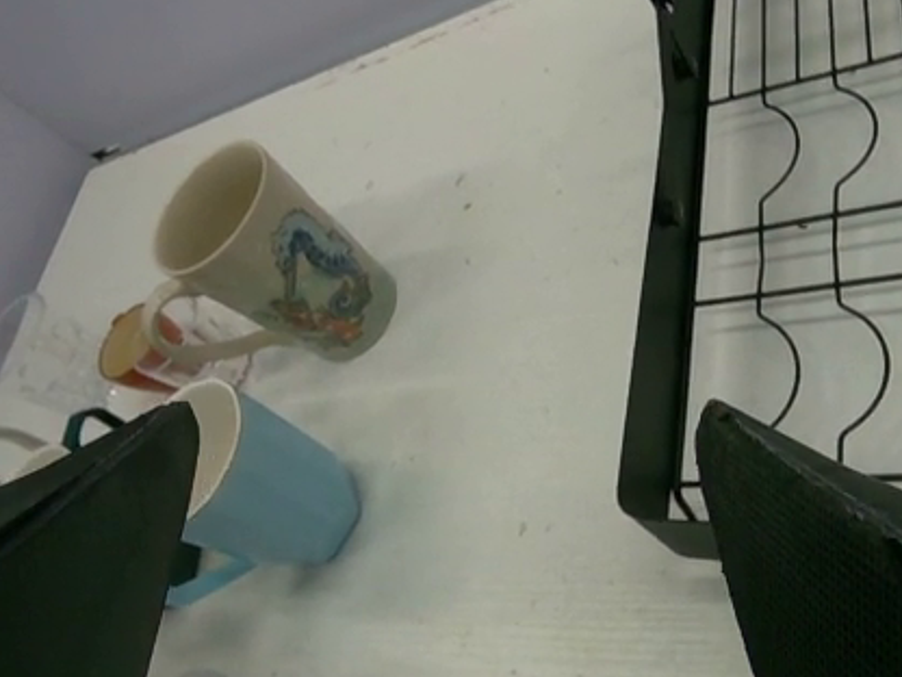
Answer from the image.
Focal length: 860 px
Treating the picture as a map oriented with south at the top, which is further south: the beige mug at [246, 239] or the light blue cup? The beige mug.
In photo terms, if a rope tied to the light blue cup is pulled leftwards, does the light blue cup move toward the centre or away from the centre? Away from the centre.
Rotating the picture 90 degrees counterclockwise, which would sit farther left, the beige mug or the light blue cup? The beige mug.
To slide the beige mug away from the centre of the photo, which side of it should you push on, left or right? Right.
